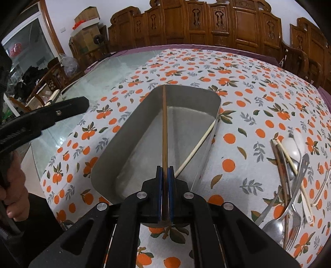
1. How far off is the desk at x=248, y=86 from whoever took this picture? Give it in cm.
approx. 26.3 centimeters
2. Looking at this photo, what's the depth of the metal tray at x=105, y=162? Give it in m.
approx. 0.160 meters
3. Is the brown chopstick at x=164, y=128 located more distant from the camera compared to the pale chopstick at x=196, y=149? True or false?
false
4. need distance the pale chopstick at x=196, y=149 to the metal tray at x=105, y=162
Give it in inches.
approx. 5.3 inches
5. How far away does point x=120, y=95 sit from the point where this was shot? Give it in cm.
approx. 33.9 centimeters
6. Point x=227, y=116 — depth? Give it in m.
approx. 0.218 meters
